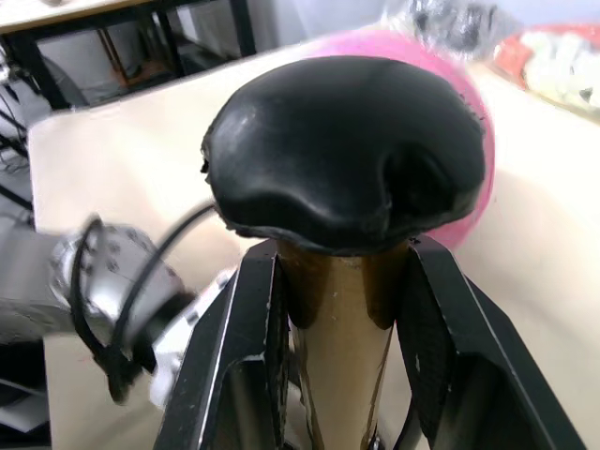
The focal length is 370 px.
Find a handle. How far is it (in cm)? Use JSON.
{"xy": [342, 150], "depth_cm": 5.6}
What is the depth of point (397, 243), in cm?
6.0
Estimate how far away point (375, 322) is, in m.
0.079
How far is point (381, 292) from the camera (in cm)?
7.4
